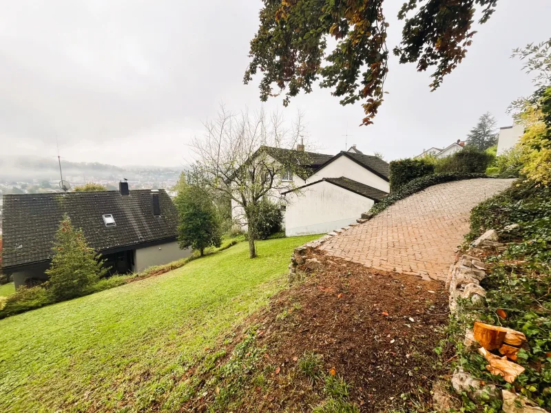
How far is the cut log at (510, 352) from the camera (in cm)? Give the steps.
Endpoints: (498, 349), (517, 354)
Physical span ≈ 14.0 cm
Span in pixels = √((517 - 498)² + (354 - 349)²) = 20 px
Focal length ≈ 210 px
Distance from the camera = focal length · physical span / span in pixels = 210 · 14.0 / 20 = 147.0 cm
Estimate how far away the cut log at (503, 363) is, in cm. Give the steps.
Endpoints: (477, 348), (522, 372)
Physical span ≈ 35.3 cm
Span in pixels = √((522 - 477)² + (372 - 348)²) = 51 px
Distance from the camera = focal length · physical span / span in pixels = 210 · 35.3 / 51 = 145.4 cm
